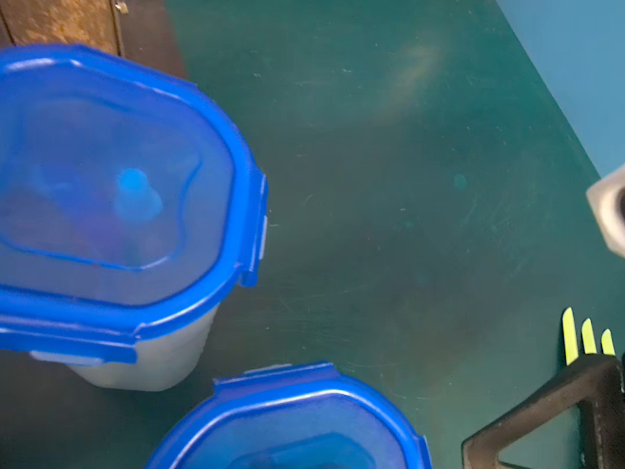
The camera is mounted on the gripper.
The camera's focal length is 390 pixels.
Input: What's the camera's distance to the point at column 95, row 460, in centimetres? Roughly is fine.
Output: 20
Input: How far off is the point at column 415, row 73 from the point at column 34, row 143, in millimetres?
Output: 369
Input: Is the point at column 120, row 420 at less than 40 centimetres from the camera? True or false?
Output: true
